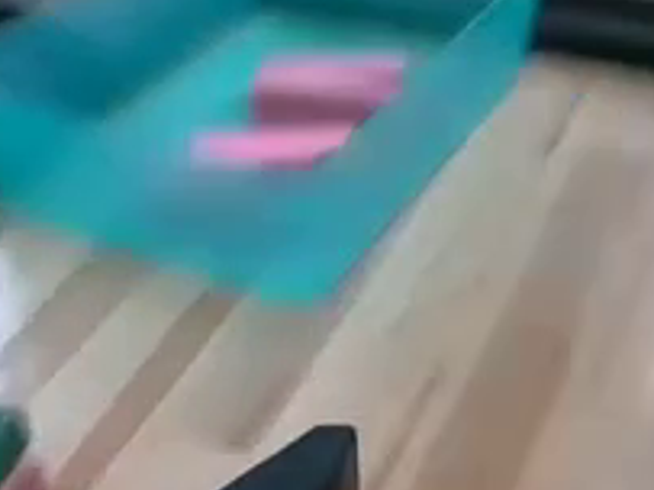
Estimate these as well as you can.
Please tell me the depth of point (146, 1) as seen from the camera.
56.5cm
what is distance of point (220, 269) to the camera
43.2cm
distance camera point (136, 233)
44.6cm
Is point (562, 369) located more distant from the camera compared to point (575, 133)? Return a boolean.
false
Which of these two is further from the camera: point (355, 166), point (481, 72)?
point (481, 72)
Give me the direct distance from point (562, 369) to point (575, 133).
17.8cm
